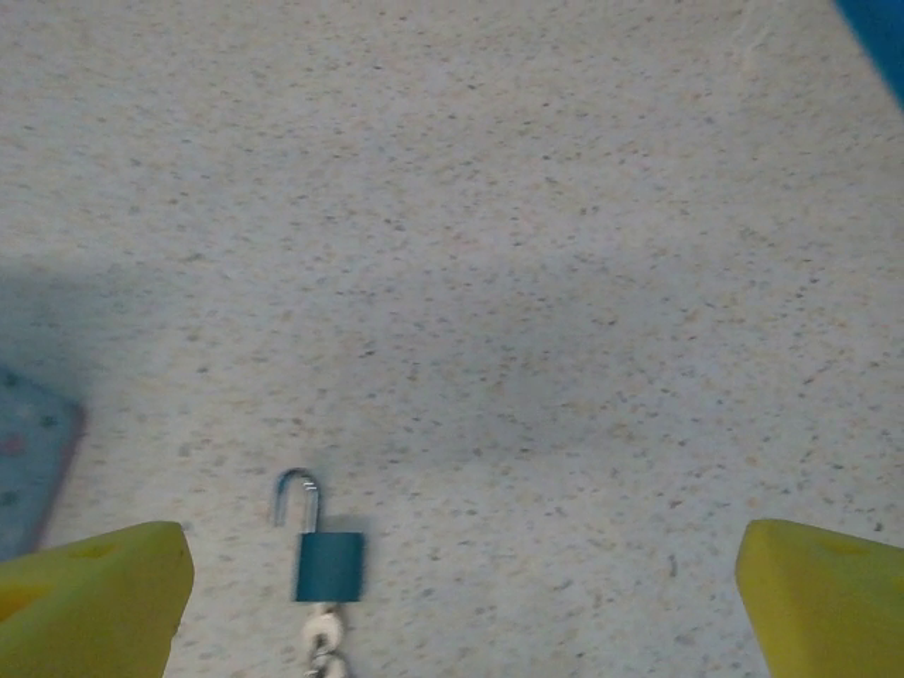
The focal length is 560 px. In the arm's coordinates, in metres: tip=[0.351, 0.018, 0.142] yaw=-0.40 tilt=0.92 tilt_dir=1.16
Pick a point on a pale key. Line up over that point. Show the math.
Pale key: at (325, 643)
Where the gripper would land: (457, 587)
Offset right in the image ≈ -0.049 m
Offset up in the image ≈ -0.018 m
Image right, in the arm's axes = (cos(yaw), sin(yaw)) = (cos(-0.40), sin(-0.40)) = (0.921, -0.389)
Image up, in the arm's axes = (-sin(yaw), cos(yaw)) = (0.389, 0.921)
Move = offset right × image right + offset up × image up = -0.049 × (0.921, -0.389) + (-0.018) × (0.389, 0.921) = (-0.052, 0.002) m
Goal = tip + move = (0.351, 0.018) + (-0.052, 0.002) = (0.299, 0.020) m
Length of the move = √((-0.052)² + 0.002²) = 0.052 m
Lined up already (within 0.02 m)? 0.052 ≥ 0.02, so no
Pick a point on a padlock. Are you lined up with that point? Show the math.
Padlock: at (331, 562)
Where the gripper would land: (457, 587)
Offset right in the image ≈ -0.047 m
Offset up in the image ≈ 0.008 m
Image right, in the arm's axes = (cos(yaw), sin(yaw)) = (cos(-0.40), sin(-0.40)) = (0.921, -0.389)
Image up, in the arm's axes = (-sin(yaw), cos(yaw)) = (0.389, 0.921)
Move = offset right × image right + offset up × image up = -0.047 × (0.921, -0.389) + 0.008 × (0.389, 0.921) = (-0.040, 0.026) m
Goal = tip + move = (0.351, 0.018) + (-0.040, 0.026) = (0.311, 0.044) m
Length of the move = √((-0.040)² + 0.026²) = 0.048 m
Lined up (within 0.02 m)? 0.048 ≥ 0.02, so no
